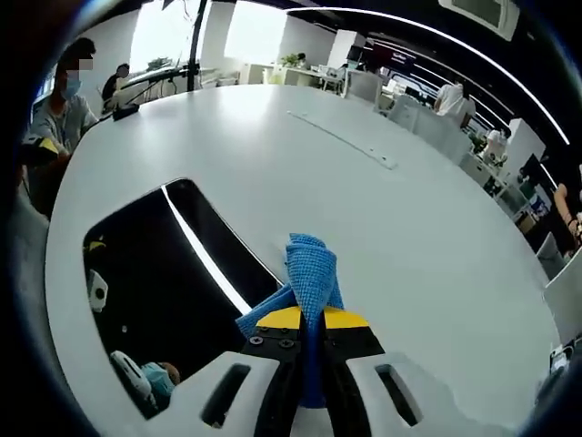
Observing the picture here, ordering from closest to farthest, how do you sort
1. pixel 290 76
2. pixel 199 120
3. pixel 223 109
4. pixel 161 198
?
1. pixel 161 198
2. pixel 199 120
3. pixel 223 109
4. pixel 290 76

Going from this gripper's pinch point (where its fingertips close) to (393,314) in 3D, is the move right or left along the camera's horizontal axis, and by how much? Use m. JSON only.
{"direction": "right", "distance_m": 0.069}

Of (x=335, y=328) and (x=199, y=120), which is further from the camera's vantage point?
(x=199, y=120)

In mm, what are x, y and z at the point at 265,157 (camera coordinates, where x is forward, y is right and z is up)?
(258, -51, 90)

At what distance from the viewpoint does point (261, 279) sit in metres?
0.14

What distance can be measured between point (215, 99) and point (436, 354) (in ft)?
2.35

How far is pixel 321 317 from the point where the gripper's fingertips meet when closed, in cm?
3.8

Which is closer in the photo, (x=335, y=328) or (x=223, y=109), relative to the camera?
(x=335, y=328)

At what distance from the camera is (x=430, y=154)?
577 mm

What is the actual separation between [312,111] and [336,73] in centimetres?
378.0

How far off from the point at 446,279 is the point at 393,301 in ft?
0.33

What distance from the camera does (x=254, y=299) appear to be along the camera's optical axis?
124 mm

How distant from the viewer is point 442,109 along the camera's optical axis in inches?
54.00

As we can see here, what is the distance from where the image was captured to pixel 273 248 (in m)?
0.16

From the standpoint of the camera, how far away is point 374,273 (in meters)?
0.17

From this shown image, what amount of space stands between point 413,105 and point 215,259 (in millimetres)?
1068

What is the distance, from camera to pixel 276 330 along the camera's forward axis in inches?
3.02

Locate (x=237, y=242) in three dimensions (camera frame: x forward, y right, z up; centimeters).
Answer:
(15.3, -5.3, -1.8)

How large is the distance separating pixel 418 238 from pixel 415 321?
11.7cm

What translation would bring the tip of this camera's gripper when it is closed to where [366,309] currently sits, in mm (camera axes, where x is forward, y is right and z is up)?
(12, 42, -17)

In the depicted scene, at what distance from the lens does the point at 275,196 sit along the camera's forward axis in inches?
8.17

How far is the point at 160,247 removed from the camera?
13.0 cm

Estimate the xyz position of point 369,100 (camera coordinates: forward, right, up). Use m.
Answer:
(1.542, 0.674, 1.198)

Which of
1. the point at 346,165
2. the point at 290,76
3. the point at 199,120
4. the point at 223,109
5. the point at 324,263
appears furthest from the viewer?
the point at 290,76

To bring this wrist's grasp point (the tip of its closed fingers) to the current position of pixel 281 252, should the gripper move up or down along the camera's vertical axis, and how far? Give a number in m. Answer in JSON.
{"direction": "up", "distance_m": 0.029}

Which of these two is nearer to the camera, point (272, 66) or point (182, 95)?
point (182, 95)

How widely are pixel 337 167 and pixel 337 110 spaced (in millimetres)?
443
